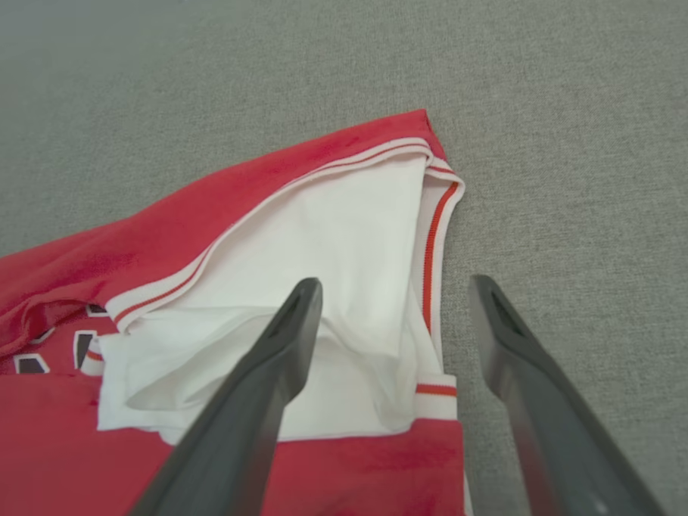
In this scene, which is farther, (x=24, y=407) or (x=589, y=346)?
(x=24, y=407)

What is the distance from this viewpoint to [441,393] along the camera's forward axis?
0.438ft

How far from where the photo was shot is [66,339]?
0.681 ft

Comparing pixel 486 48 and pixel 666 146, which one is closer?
pixel 666 146

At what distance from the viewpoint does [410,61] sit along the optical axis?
0.217 meters

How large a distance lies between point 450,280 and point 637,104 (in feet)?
0.426

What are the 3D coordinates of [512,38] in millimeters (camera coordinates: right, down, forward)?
(97, -127, 204)

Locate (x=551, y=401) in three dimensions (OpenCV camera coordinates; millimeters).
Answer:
(37, 26, 64)

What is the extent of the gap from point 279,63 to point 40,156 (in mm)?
186

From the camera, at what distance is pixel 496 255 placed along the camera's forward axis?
0.158 metres

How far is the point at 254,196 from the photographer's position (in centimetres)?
19.4

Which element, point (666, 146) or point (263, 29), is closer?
point (666, 146)

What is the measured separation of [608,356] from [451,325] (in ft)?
0.198

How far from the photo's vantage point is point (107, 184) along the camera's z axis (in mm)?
244

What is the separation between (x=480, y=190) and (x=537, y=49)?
0.098 meters

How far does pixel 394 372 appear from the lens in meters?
0.133

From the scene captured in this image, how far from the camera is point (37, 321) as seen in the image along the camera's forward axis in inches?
8.38

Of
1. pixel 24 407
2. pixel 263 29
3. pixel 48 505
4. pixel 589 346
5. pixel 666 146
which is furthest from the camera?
pixel 263 29

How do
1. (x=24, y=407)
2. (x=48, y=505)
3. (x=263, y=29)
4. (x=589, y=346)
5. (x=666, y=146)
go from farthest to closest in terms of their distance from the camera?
1. (x=263, y=29)
2. (x=24, y=407)
3. (x=48, y=505)
4. (x=666, y=146)
5. (x=589, y=346)

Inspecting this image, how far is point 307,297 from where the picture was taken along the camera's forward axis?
3.77 inches

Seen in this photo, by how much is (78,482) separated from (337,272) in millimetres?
154

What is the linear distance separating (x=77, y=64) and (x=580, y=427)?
43.3cm

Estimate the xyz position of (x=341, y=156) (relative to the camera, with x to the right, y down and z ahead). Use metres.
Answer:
(-0.001, -0.051, 0.188)
